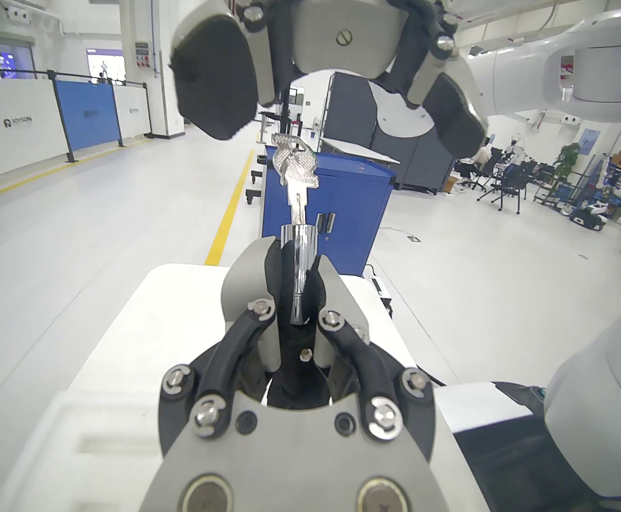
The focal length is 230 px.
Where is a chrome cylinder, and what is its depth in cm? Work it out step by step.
Position in the image: (302, 235)
Opposite edges: (299, 224), (299, 324)
Size in the image = 324 - 224 = 100 px
True size ~ 5.2 cm
Distance = focal length * true size / size in the image = 230 * 5.2 / 100 = 12.0 cm
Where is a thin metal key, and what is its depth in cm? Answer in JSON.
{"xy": [294, 159], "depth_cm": 13.8}
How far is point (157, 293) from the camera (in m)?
0.525
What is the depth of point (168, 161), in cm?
379.6
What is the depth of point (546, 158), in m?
5.131
